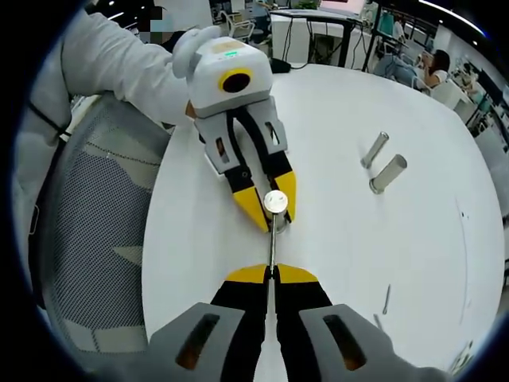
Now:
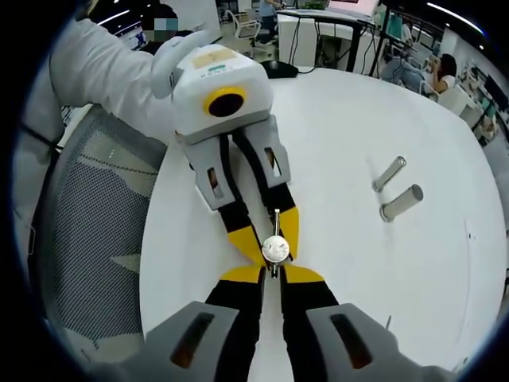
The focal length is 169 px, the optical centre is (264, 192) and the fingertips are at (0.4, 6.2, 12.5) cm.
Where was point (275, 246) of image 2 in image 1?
[276, 198]
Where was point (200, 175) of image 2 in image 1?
[209, 144]
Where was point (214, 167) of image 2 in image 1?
[221, 137]
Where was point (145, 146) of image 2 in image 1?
[149, 136]
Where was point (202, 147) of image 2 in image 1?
[212, 121]
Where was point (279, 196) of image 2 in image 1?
[278, 163]
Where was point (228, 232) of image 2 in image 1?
[233, 192]
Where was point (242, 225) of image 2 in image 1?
[246, 186]
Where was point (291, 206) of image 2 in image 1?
[288, 170]
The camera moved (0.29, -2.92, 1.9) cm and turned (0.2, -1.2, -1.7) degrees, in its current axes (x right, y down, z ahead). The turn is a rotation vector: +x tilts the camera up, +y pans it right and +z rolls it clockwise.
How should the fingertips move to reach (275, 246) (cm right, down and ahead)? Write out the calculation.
Same point in image 1: (276, 198)
Lens distortion: small
With the camera's turn undone = (276, 198) rotated by (-0.2, 1.2, 1.7) degrees = (279, 199)
Disparity in y = 199 - 246 = -47 px
Pixels from centre = 199 - 192 = 7 px
Depth = (focal length * move down - pixels from centre * move ahead) / disparity = (169 * (-2.92) - 7 * 1.9) / (-47) = (-493.48 - 13.3) / (-47) = -506.78 / (-47) = 10.8 cm
Right of the camera: about 0.8 cm
Down from the camera: about 3.6 cm
Offset = (right, down, depth) - fingertips = (0.8, 3.6, 10.8) - (0.4, 6.2, 12.5) = (0.4, -2.6, -1.7) cm
Would closing now pinch that exact spot? no
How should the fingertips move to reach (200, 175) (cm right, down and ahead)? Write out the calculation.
Same point in image 1: (209, 144)
Lens distortion: too large to triangulate
Estimated depth: about 13.2 cm
Right of the camera: about -5.3 cm
Down from the camera: about -1.4 cm
Offset = (right, down, depth) - fingertips = (-5.3, -1.4, 13.2) - (0.4, 6.2, 12.5) = (-5.7, -7.6, 0.7) cm
Would closing now pinch that exact spot? no
